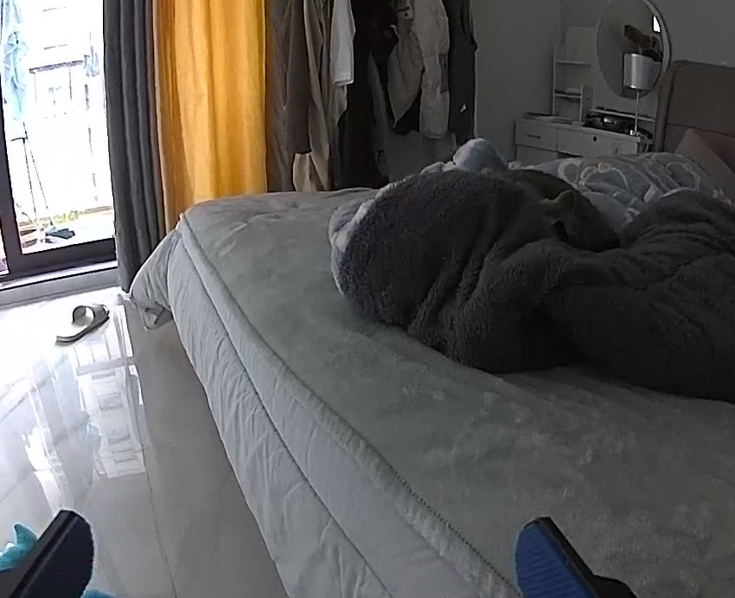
Check: the point at (253, 32) nearer than 1 m to camera? True or false?
false
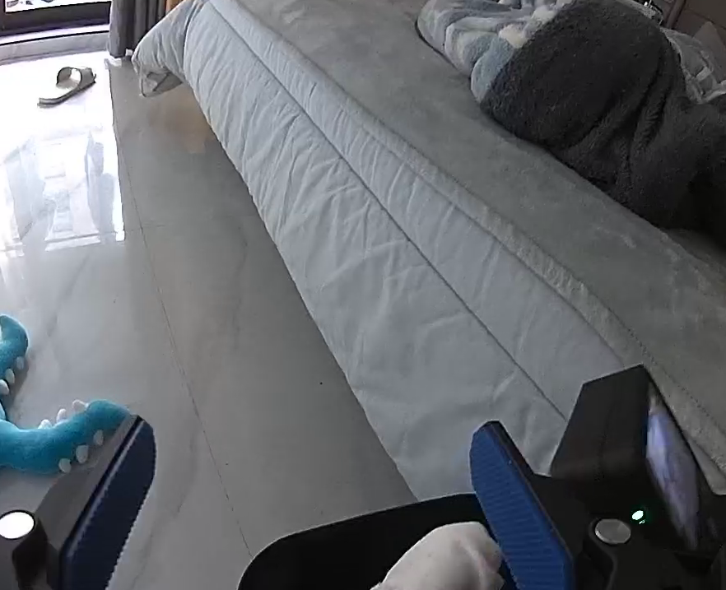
Check: the point at (187, 327) nearer than 0.38 m to camera? True or false?
false
